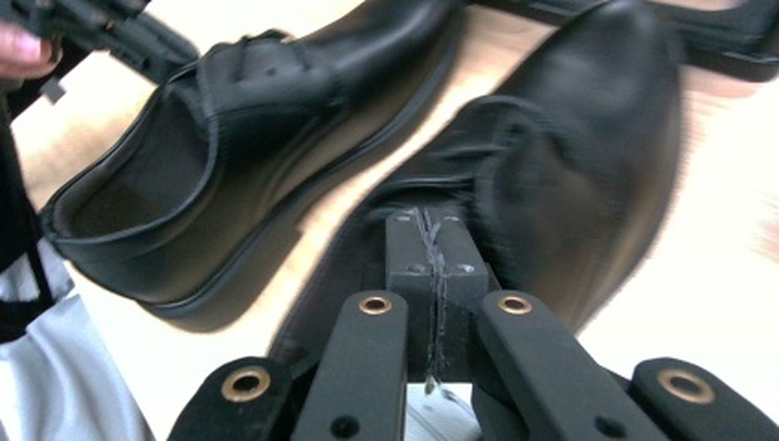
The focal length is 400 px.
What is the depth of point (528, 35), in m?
0.276
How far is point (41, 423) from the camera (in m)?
0.243
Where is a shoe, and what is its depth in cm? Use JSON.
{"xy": [274, 118], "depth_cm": 19.2}
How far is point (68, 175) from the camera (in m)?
0.361
